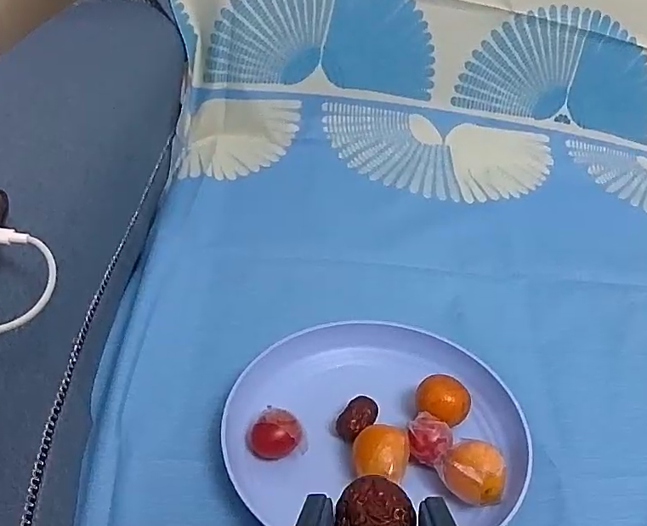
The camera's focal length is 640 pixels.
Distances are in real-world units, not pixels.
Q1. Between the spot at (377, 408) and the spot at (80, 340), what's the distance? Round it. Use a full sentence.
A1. The distance separating the spot at (377, 408) and the spot at (80, 340) is roughly 21 centimetres.

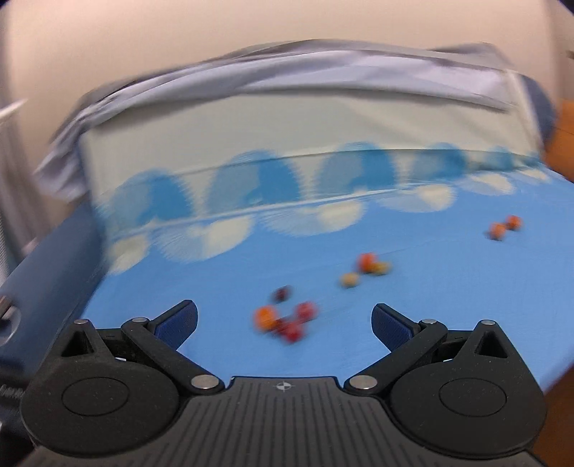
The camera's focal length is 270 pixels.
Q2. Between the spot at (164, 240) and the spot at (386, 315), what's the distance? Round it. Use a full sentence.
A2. The distance separating the spot at (164, 240) and the spot at (386, 315) is roughly 71 centimetres.

